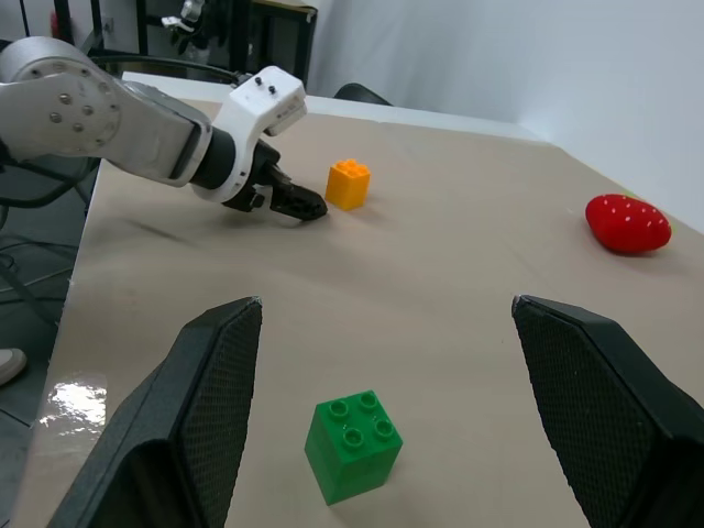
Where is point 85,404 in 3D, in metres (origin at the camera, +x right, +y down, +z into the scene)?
(-0.130, 0.069, 0.213)

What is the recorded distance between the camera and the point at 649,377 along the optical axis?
0.216 ft

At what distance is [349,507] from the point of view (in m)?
0.20

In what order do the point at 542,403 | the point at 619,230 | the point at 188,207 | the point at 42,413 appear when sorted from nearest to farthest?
the point at 542,403 → the point at 42,413 → the point at 188,207 → the point at 619,230

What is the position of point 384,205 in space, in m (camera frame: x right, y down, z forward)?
(0.037, -0.062, 0.463)

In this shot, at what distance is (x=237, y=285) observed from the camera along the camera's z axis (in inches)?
12.01

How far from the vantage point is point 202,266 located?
314 mm

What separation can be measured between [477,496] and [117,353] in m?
0.20

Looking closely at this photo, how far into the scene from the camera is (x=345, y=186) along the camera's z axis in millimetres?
418

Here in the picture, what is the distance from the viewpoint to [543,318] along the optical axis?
0.291ft

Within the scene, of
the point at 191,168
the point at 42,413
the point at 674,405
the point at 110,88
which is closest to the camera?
the point at 674,405

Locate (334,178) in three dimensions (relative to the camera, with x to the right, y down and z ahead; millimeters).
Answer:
(-14, -83, 423)

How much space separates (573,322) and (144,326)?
245 millimetres

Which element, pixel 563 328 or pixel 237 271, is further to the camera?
pixel 237 271

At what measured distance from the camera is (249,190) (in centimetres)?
34.8

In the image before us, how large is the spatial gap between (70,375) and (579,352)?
0.24 metres

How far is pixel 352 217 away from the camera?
16.69 inches

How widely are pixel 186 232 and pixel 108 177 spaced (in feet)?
0.36

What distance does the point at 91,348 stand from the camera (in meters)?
0.24

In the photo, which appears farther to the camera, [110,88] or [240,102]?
[240,102]

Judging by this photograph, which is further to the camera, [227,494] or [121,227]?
[121,227]

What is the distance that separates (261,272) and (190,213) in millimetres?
94

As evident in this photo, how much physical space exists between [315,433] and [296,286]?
0.440ft
